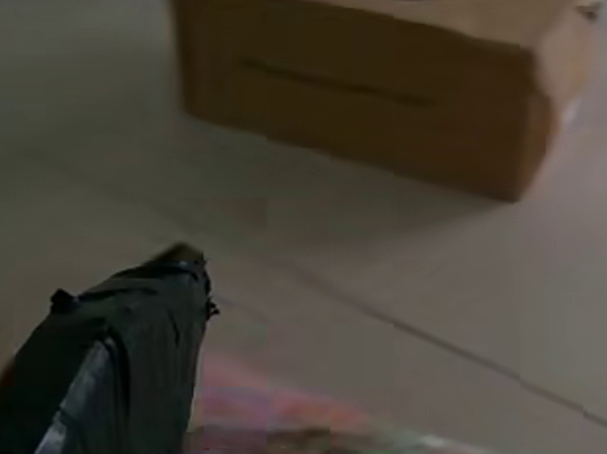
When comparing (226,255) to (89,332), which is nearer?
(89,332)

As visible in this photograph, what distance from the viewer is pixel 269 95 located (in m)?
0.41

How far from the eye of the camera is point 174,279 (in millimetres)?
94

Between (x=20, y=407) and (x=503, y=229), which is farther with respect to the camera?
(x=503, y=229)

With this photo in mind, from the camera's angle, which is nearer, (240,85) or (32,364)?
(32,364)

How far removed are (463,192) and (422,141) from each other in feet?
0.11

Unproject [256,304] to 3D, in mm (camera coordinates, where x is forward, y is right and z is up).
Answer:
(314, -18, -31)

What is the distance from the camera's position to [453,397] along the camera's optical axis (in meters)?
0.27

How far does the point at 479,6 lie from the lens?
36.9cm

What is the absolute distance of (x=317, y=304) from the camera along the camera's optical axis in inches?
12.30

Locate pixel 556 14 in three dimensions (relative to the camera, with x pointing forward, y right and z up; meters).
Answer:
(0.355, 0.120, 0.101)

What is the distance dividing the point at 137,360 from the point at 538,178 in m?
0.34

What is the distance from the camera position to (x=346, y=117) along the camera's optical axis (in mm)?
393

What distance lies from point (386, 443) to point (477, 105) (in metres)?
0.21

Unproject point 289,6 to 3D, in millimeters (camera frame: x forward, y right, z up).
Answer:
(378, -6, 107)

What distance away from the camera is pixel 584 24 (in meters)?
0.39

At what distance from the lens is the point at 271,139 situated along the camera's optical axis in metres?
0.43

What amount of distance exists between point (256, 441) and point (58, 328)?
118mm

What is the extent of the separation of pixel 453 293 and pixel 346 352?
0.06 metres

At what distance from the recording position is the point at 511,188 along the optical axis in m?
0.36
